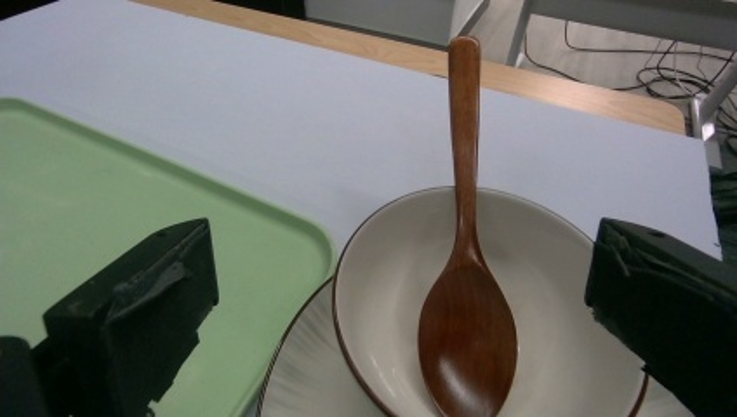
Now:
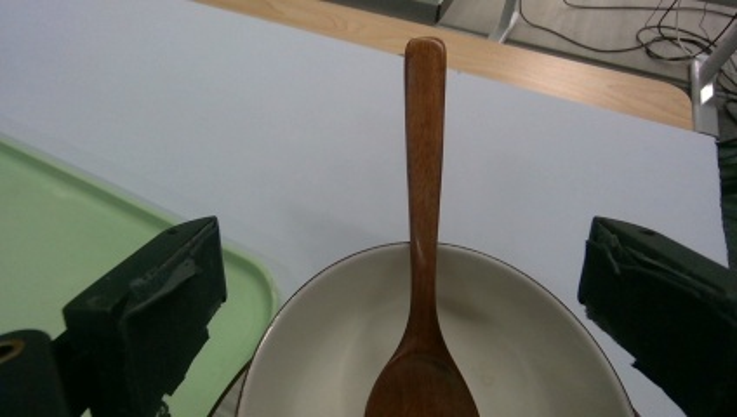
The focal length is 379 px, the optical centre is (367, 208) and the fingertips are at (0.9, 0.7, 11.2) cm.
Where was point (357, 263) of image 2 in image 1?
[407, 204]
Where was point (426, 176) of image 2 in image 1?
[467, 136]
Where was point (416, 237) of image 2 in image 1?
[460, 178]
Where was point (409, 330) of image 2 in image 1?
[455, 252]
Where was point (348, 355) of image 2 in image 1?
[400, 286]
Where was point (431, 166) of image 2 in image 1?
[470, 129]
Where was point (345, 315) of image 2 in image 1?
[397, 252]
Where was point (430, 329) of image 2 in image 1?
[472, 250]
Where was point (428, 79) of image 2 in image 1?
[467, 65]
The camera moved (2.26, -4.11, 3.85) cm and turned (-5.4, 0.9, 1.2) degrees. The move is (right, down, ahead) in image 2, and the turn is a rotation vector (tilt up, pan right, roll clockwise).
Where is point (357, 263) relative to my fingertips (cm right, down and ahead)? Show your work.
In image 1: (407, 204)
Lens distortion: small
With the camera's turn undone = (407, 204) rotated by (5.4, -0.9, -1.2) degrees = (401, 167)
Shift in y = 167 - 263 = -96 px
Pixels from centre = 167 - 208 = -41 px
Depth = (focal length * move down - pixels from centre * move ahead) / shift = (379 * (-4.11) - (-41) * 3.85) / (-96) = (-1557.69 - (-157.85)) / (-96) = -1399.84 / (-96) = 14.6 cm
Right of the camera = (x - centre x) * depth / focal length = (357 - 367) * 14.6 / 379 = -0.4 cm
Down from the camera = (y - centre y) * depth / focal length = (263 - 208) * 14.6 / 379 = 2.1 cm
From the fingertips = (right, down, depth) - fingertips = (-0.4, 2.1, 14.6) - (0.9, 0.7, 11.2) = (-1.3, 1.4, 3.4) cm
Between the fingers? no
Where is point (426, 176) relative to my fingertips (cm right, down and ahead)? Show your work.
In image 1: (467, 136)
Lens distortion: small
With the camera's turn undone = (467, 136) rotated by (5.4, -0.9, -1.2) degrees = (461, 96)
Shift in y = 96 - 176 = -80 px
Pixels from centre = 96 - 208 = -112 px
Depth = (focal length * move down - pixels from centre * move ahead) / shift = (379 * (-4.11) - (-112) * 3.85) / (-80) = (-1557.69 - (-431.2)) / (-80) = -1126.49 / (-80) = 14.1 cm
Right of the camera = (x - centre x) * depth / focal length = (426 - 367) * 14.1 / 379 = 2.2 cm
Down from the camera = (y - centre y) * depth / focal length = (176 - 208) * 14.1 / 379 = -1.2 cm
From the fingertips = (right, down, depth) - fingertips = (2.2, -1.2, 14.1) - (0.9, 0.7, 11.2) = (1.3, -1.9, 2.9) cm
Between the fingers? no
